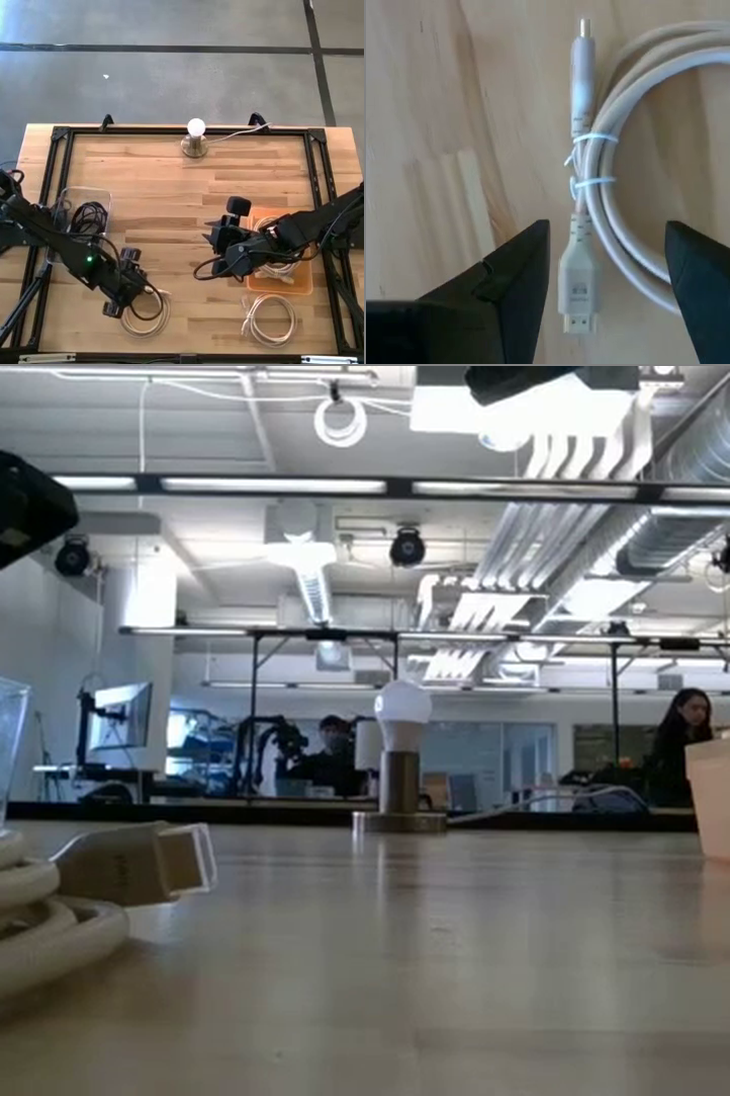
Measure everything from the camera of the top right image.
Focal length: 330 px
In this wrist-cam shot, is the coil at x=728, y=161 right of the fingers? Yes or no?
Yes
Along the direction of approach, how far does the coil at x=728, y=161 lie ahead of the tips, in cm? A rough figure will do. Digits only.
7
